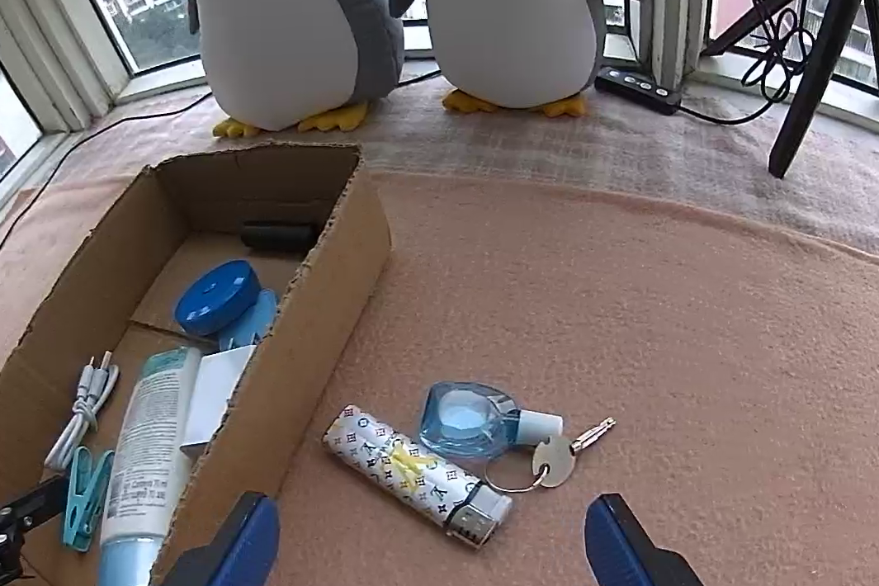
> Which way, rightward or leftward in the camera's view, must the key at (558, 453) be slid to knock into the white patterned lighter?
leftward
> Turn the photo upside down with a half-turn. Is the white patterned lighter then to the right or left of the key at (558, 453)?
right
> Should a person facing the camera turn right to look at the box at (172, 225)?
yes
